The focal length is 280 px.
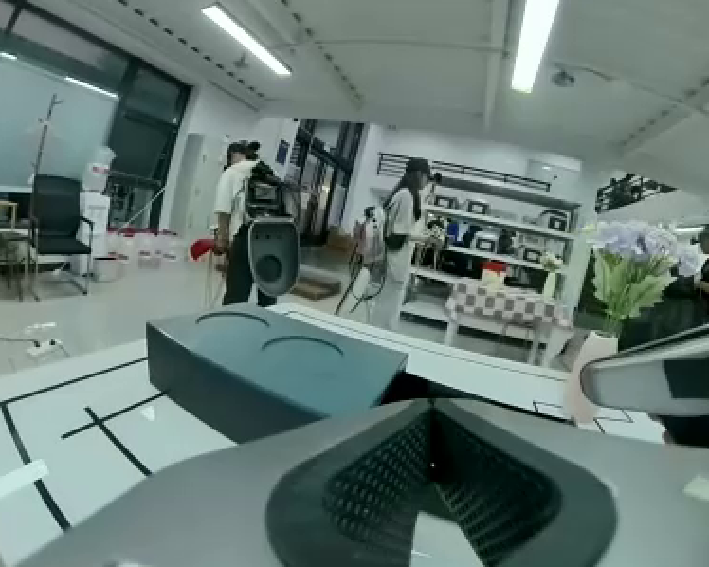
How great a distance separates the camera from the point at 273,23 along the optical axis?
2.112 meters

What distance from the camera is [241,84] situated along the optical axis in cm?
385.6

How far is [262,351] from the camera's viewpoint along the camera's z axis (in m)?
0.282

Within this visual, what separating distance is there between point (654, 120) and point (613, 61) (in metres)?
1.106

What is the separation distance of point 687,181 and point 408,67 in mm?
4223

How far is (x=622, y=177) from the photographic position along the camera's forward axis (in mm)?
3589

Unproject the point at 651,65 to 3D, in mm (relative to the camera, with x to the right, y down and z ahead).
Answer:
(2269, -1824, 1114)

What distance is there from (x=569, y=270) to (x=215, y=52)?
542.1 cm

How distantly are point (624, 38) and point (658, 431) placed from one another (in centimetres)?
270.0

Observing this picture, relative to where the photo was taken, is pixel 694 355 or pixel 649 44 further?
pixel 649 44

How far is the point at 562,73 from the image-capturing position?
148.2 centimetres

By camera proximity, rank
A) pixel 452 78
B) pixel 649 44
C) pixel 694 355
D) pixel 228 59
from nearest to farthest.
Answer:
1. pixel 694 355
2. pixel 649 44
3. pixel 452 78
4. pixel 228 59

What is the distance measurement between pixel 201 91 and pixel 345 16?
245.2cm

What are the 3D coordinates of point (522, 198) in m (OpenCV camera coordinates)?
(1.937, -1.021, 2.870)

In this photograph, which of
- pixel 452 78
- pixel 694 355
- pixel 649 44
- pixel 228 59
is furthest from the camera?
pixel 228 59

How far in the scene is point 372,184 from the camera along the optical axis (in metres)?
4.633

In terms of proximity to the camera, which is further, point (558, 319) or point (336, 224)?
point (336, 224)

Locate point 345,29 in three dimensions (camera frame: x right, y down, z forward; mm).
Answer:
(-238, -2460, 2271)

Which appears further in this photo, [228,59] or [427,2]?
[228,59]

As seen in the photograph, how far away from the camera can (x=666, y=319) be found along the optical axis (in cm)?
104.2

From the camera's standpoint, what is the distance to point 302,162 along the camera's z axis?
15.336 ft

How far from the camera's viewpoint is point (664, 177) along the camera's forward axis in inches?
89.50

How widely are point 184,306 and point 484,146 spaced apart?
14.370 ft
